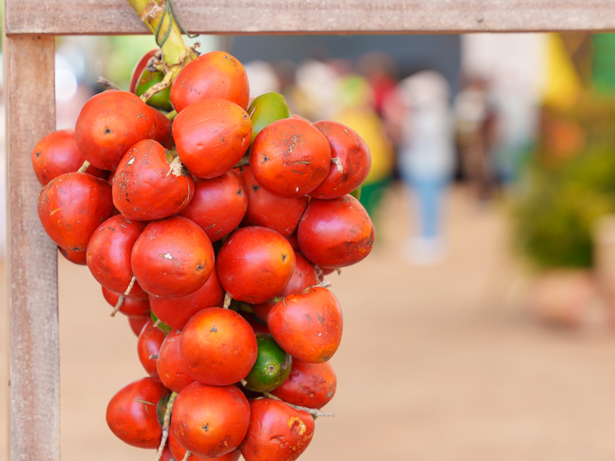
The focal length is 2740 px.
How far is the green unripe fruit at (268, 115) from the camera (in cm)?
160.1
